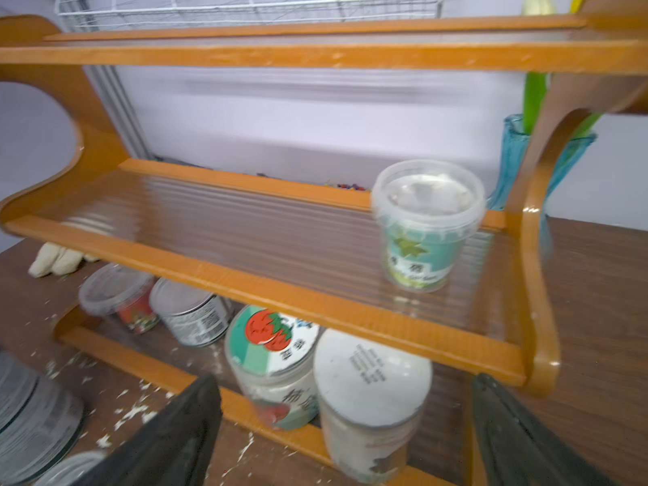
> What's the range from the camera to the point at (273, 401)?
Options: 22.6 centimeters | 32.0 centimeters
22.6 centimeters
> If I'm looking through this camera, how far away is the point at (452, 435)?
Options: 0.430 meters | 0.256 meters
0.256 meters
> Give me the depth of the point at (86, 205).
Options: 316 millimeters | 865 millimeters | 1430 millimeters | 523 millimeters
316 millimeters
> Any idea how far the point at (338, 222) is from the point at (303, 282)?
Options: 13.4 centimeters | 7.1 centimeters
7.1 centimeters
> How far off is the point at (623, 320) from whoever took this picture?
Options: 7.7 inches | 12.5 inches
12.5 inches
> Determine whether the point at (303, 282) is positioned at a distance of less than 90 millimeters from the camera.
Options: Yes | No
No
